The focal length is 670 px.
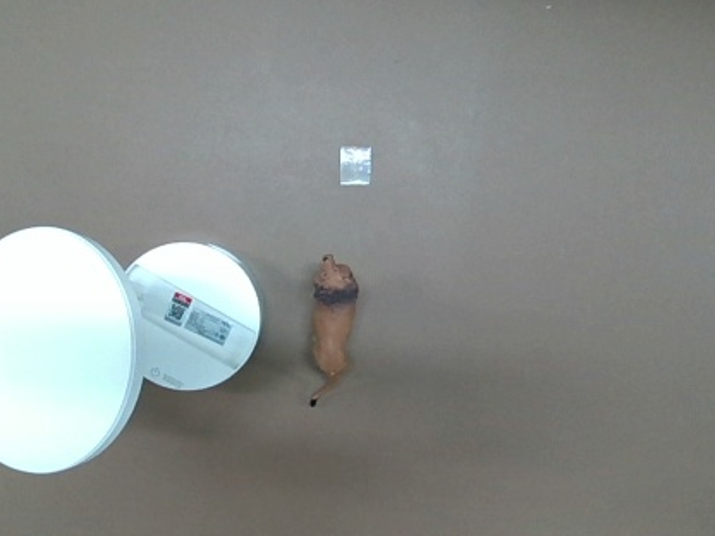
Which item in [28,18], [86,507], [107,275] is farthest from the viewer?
[86,507]

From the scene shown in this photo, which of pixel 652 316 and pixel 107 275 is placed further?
pixel 652 316

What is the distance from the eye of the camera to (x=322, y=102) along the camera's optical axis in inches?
21.12

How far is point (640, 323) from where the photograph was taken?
0.568 m

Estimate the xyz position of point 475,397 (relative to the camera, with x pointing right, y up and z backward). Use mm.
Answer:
(97, -109, -564)

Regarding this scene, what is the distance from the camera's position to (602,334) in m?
0.566

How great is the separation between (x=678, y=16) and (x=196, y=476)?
53.6 cm

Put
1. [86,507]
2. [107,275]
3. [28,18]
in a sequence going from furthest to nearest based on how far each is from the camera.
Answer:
[86,507], [28,18], [107,275]

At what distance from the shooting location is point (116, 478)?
54.8 cm

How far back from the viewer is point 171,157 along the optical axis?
1.743 ft

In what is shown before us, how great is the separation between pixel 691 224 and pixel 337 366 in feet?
1.012

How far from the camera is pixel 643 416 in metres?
0.574

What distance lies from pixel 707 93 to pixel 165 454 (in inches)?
20.76

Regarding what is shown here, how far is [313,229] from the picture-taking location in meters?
0.544

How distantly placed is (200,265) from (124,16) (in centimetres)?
20.8

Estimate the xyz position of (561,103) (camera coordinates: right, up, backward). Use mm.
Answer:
(159, 128, -550)

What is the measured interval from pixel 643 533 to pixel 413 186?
35.7 cm

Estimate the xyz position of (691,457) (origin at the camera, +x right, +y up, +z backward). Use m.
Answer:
(0.280, -0.161, -0.580)

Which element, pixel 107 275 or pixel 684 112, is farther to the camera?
pixel 684 112

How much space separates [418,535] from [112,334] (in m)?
0.378

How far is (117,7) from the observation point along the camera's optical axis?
51.9 centimetres

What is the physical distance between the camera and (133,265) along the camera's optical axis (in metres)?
0.493
